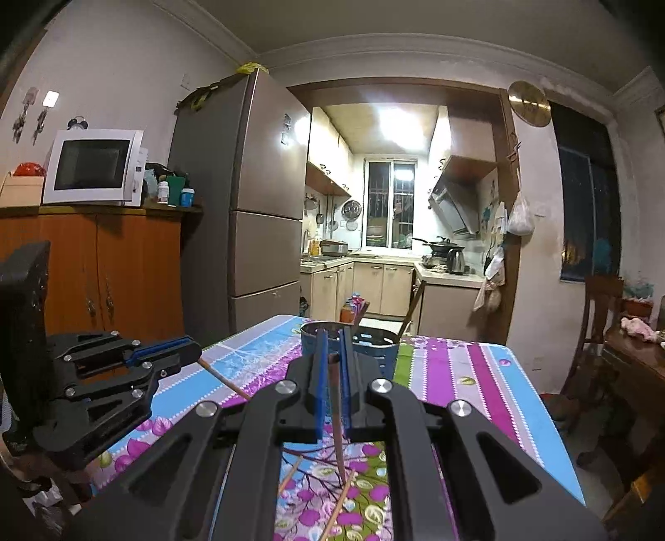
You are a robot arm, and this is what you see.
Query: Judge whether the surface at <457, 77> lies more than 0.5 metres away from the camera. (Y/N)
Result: Y
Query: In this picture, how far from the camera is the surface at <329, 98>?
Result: about 1.6 metres
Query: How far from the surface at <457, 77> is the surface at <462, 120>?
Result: about 0.4 metres
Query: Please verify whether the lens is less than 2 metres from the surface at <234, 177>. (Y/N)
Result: Y
